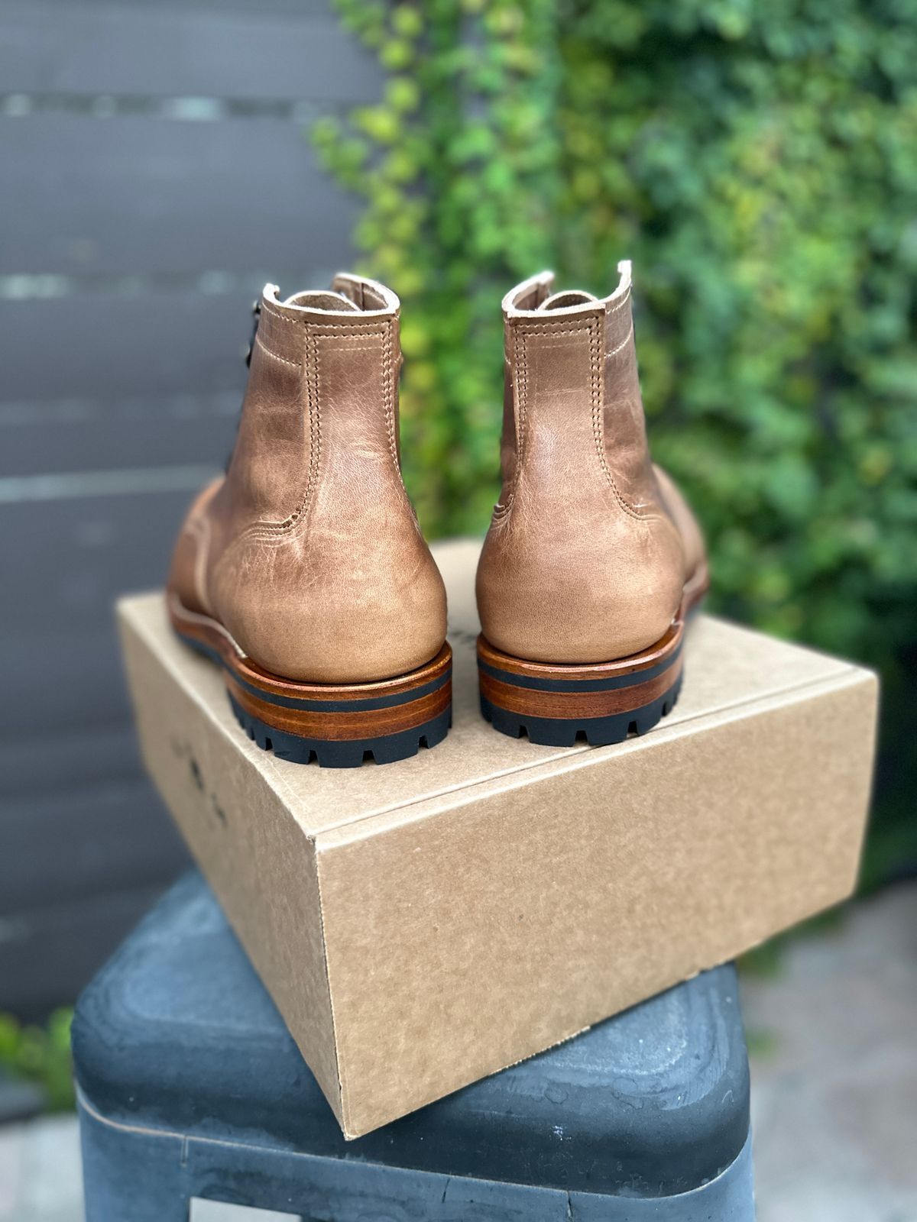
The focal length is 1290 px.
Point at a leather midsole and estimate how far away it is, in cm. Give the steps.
Location: (322, 696)
Edge pixels: (173, 626), (437, 716)
Size in the image = sqrt((437 - 173)**2 + (716 - 626)**2) = 279 px
Actual size ~ 10.7 cm
Depth = focal length * actual size / size in the image = 1290 * 10.7 / 279 = 49.5 cm
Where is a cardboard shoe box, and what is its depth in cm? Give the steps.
Location: (511, 855)
Edge pixels: (218, 891), (866, 806)
Size in the image = sqrt((866 - 218)**2 + (891 - 806)**2) = 654 px
Actual size ~ 25.8 cm
Depth = focal length * actual size / size in the image = 1290 * 25.8 / 654 = 50.9 cm
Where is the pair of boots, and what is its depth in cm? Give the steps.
Location: (372, 571)
Edge pixels: (174, 560), (695, 523)
Size in the image = sqrt((695 - 174)**2 + (560 - 523)**2) = 522 px
Actual size ~ 20.0 cm
Depth = focal length * actual size / size in the image = 1290 * 20.0 / 522 = 49.4 cm
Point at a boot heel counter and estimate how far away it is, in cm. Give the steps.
Location: (338, 605)
Edge pixels: (223, 608), (445, 602)
Size in the image = sqrt((445 - 223)**2 + (608 - 602)**2) = 222 px
Actual size ~ 8.4 cm
Depth = focal length * actual size / size in the image = 1290 * 8.4 / 222 = 48.8 cm
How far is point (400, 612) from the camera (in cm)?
48.2
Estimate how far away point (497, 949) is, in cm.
48.7
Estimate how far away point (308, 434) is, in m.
0.48
